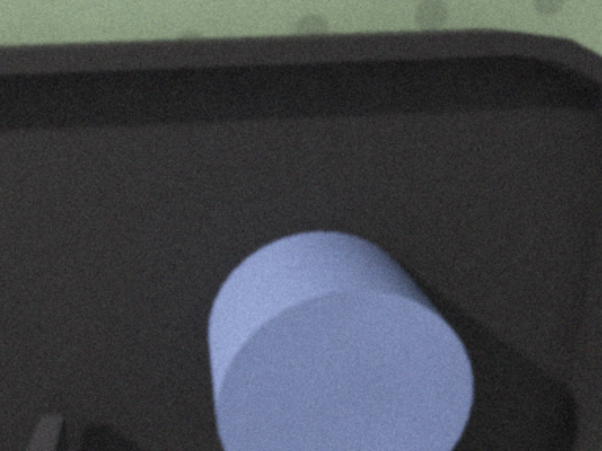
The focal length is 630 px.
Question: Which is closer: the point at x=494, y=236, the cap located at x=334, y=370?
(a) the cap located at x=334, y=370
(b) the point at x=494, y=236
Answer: a

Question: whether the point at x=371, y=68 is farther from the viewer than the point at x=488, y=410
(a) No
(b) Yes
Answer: a

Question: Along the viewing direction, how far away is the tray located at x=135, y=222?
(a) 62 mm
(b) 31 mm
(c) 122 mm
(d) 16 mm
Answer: c

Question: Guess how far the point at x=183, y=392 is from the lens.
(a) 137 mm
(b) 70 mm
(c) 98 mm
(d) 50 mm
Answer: a

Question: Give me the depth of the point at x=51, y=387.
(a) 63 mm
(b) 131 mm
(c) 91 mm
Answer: b

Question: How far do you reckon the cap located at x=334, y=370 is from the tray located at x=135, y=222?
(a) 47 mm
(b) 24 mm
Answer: a

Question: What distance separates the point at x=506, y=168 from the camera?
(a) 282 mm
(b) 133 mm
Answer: b

